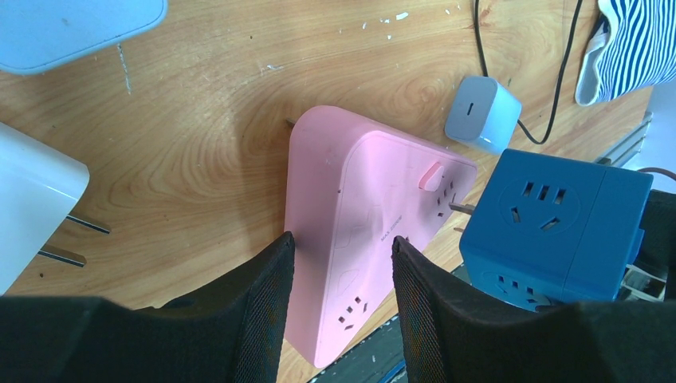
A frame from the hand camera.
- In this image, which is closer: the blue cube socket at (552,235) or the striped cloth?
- I'd say the blue cube socket.
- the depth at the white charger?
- I'd say 212 millimeters.
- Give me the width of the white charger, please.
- 47 millimeters wide.
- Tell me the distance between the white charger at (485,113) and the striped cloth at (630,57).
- Just about 292 millimeters.
